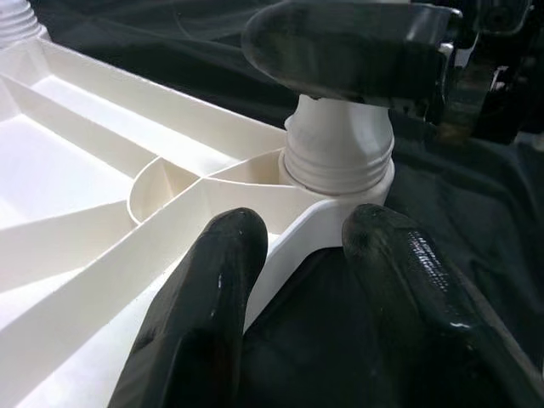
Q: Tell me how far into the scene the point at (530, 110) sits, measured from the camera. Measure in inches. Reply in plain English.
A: Approximately 4.0 in.
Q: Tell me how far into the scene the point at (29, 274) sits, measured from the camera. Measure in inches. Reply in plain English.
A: Approximately 5.3 in.
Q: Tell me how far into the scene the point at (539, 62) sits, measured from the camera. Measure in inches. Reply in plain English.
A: Approximately 3.7 in.
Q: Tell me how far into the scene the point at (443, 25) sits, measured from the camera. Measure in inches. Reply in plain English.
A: Approximately 3.5 in.
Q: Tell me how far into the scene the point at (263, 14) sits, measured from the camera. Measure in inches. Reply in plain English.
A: Approximately 4.1 in.
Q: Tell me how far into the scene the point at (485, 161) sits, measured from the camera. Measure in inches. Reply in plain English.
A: Approximately 8.0 in.
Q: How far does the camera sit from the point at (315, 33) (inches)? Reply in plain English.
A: I'd say 3.8 in.
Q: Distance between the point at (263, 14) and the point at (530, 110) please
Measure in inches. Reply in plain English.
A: My estimate is 3.4 in.
